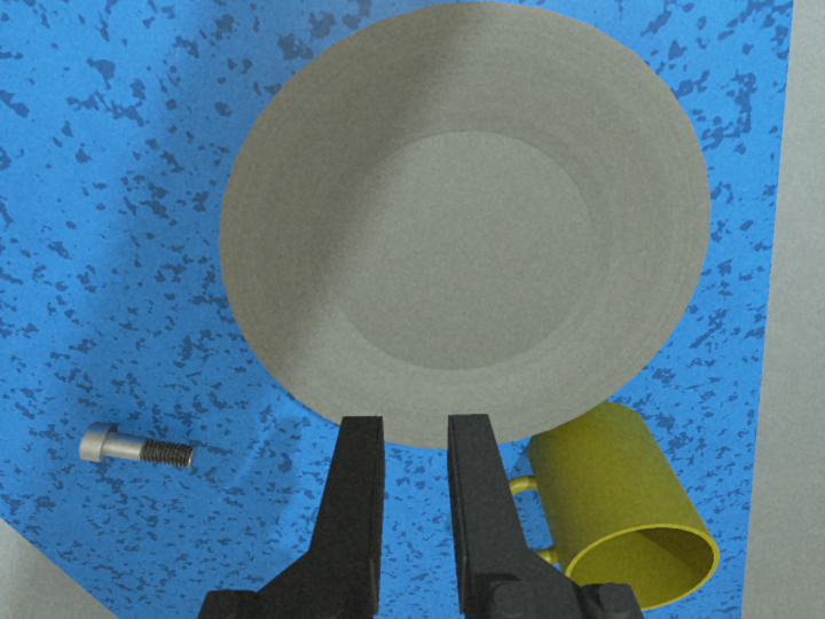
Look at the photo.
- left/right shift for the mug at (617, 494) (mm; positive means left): -115
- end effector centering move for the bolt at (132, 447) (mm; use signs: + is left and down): +184, +160
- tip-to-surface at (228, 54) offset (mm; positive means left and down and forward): +83, -71, +172
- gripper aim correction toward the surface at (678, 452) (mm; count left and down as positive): -198, +194
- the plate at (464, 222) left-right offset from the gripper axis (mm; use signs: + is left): -28
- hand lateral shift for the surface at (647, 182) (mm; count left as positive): -118
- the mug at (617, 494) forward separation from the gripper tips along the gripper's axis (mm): 111
